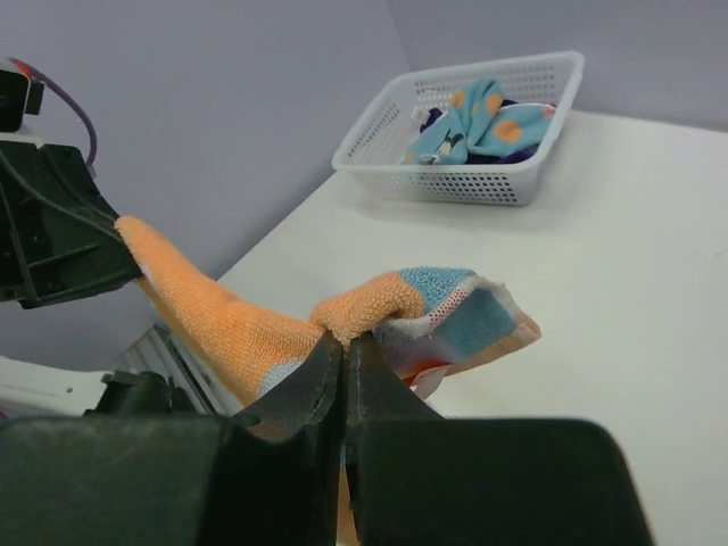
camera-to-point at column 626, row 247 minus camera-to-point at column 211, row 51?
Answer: -190 millimetres
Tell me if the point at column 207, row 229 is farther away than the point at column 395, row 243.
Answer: yes
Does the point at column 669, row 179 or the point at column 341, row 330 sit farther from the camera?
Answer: the point at column 669, row 179
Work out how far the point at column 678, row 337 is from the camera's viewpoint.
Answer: 444 millimetres
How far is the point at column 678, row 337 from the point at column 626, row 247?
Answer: 128 millimetres
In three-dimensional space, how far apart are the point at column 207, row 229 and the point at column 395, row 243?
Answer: 364 millimetres
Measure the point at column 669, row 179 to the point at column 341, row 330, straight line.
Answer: 597 millimetres
